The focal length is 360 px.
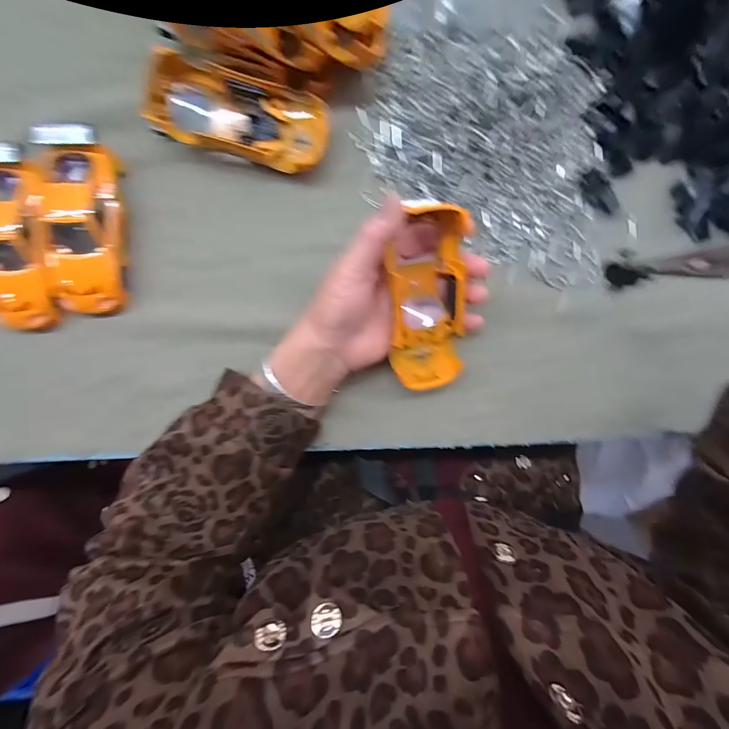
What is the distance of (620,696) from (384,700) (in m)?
0.102

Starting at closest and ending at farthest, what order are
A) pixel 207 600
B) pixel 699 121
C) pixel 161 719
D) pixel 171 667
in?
pixel 161 719, pixel 171 667, pixel 207 600, pixel 699 121

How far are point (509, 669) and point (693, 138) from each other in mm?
379

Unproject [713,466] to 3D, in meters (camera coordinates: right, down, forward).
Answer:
(0.226, 0.066, 0.232)

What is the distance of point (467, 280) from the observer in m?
0.252

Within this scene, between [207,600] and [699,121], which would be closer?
[207,600]

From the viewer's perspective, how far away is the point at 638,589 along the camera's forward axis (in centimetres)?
21.0

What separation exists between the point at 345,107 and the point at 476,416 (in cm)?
27.2

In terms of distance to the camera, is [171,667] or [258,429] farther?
[258,429]

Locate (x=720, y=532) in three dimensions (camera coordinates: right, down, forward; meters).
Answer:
(0.234, 0.111, 0.235)

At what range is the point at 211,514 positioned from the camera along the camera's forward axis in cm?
24.7

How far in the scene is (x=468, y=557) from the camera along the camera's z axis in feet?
0.722

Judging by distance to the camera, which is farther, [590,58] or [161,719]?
[590,58]

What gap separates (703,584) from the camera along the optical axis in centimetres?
25.1

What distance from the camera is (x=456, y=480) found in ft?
1.169

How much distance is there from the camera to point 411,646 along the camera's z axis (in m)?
0.163

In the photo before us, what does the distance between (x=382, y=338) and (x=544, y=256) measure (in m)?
0.152

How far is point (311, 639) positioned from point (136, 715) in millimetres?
80

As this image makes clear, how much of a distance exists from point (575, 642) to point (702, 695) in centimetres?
5.2

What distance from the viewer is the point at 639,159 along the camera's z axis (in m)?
0.287

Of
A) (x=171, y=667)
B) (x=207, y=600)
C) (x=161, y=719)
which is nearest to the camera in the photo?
(x=161, y=719)

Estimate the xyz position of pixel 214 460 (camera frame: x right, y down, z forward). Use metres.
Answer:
(-0.101, 0.065, 0.241)

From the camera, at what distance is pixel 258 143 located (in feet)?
0.910
